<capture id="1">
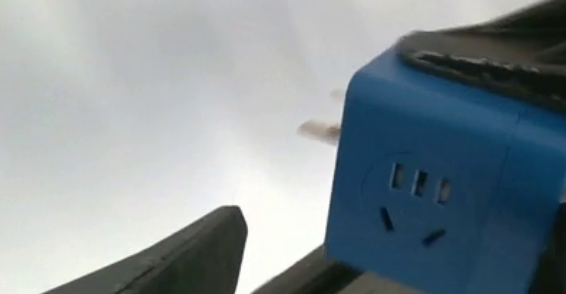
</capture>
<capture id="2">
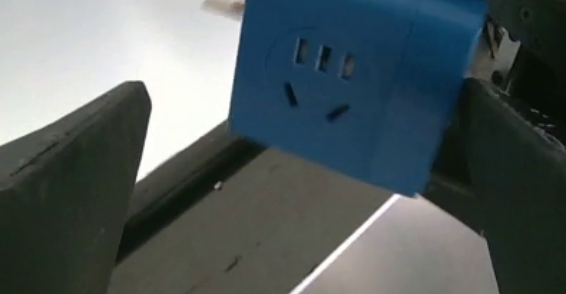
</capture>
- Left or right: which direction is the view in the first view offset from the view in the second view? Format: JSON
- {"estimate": "left"}
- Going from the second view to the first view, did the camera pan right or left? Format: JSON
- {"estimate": "left"}
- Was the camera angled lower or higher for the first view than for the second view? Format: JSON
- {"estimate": "higher"}
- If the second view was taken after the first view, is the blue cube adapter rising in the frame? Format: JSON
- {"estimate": "yes"}
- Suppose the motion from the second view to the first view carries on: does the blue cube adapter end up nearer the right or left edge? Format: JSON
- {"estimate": "right"}
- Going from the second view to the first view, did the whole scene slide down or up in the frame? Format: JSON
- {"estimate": "down"}
